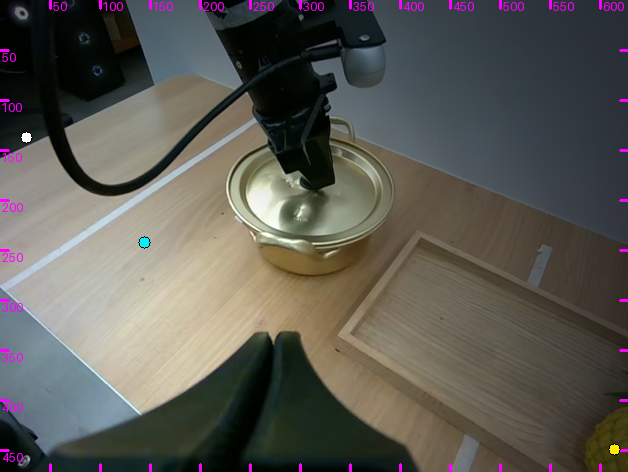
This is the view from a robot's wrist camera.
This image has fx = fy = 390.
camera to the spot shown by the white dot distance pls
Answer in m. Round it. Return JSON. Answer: {"result_m": 1.98}
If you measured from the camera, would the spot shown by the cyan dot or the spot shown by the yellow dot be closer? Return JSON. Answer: {"result": "spot shown by the yellow dot"}
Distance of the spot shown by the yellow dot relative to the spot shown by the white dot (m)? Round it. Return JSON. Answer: {"result_m": 2.47}
